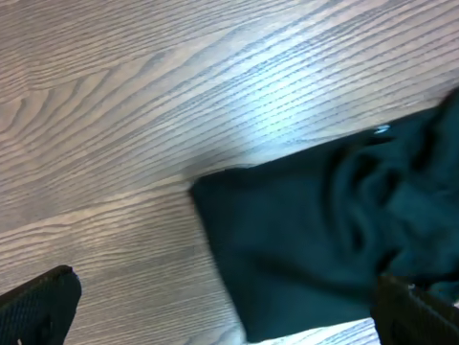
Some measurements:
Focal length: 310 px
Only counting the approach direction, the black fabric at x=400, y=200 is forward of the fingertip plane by 0.18 m.
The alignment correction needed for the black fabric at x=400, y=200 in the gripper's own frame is 0.17 m right and 0.08 m down.
